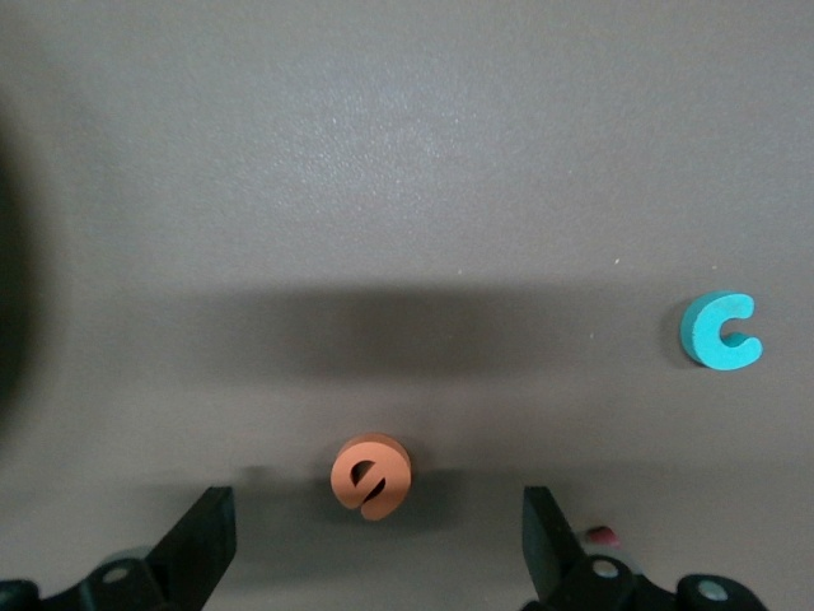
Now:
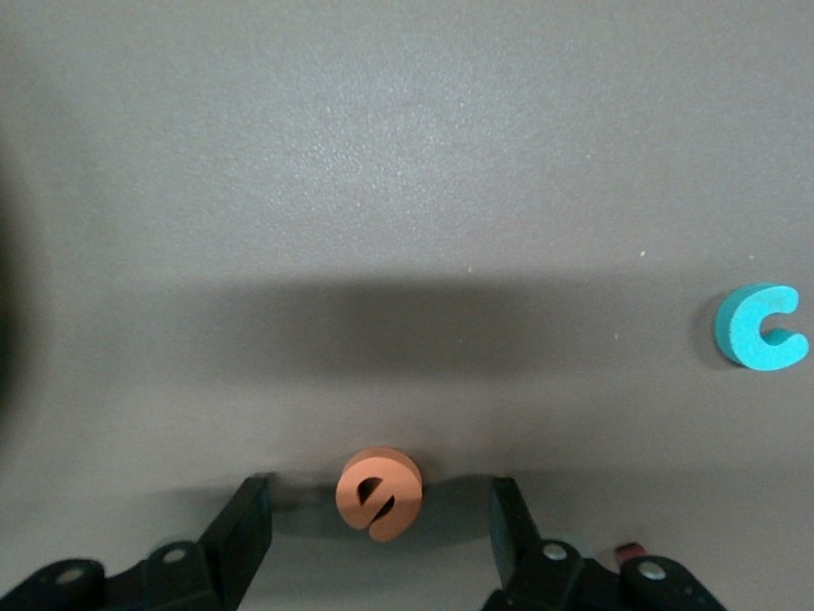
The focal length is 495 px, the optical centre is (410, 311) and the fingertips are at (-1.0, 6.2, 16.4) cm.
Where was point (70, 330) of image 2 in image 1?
[85, 317]
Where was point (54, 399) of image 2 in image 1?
[65, 385]
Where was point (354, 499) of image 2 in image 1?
[347, 480]
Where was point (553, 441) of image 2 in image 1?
[534, 431]
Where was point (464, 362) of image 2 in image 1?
[453, 357]
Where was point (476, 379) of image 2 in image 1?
[464, 374]
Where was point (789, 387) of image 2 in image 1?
[745, 385]
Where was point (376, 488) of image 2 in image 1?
[369, 471]
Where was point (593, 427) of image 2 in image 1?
[570, 419]
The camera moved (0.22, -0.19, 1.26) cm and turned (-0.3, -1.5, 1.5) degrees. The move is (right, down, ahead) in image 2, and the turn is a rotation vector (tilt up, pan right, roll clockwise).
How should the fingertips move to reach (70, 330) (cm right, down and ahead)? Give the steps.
Same point in image 1: (85, 317)
Lens distortion: small
Without the rotation = (85, 317) rotated by (0.3, 1.5, -1.5) degrees = (103, 323)
Disparity in x = 103 - 70 = 33 px
Pixels from centre = 103 - 410 = -307 px
Depth = (focal length * move right - pixels from centre * move ahead) / disparity = (495 * 0.22 - (-307) * 1.26) / 33 = (108.9 - (-386.82)) / 33 = 495.72 / 33 = 15.0 cm
Right of the camera ≈ -10.5 cm
Down from the camera ≈ 0.6 cm
From the fingertips = (right, down, depth) - fingertips = (-10.5, 0.6, 15.0) - (-1.0, 6.2, 16.4) = (-9.5, -5.6, -1.4) cm
Between the fingers? no
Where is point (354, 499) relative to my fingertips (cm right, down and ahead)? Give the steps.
Same point in image 1: (347, 480)
Lens distortion: small
Without the rotation = (347, 480) rotated by (0.3, 1.5, -1.5) degrees = (365, 478)
Disparity in y = 478 - 499 = -21 px
Pixels from centre = 478 - 311 = 167 px
Depth = (focal length * move down - pixels from centre * move ahead) / disparity = (495 * (-0.19) - 167 * 1.26) / (-21) = (-94.05 - 210.42) / (-21) = -304.47 / (-21) = 14.5 cm
Right of the camera = (x - centre x) * depth / focal length = (354 - 410) * 14.5 / 495 = -1.6 cm
Down from the camera = (y - centre y) * depth / focal length = (499 - 311) * 14.5 / 495 = 5.5 cm
From the fingertips = (right, down, depth) - fingertips = (-1.6, 5.5, 14.5) - (-1.0, 6.2, 16.4) = (-0.6, -0.7, -1.9) cm
Between the fingers? yes
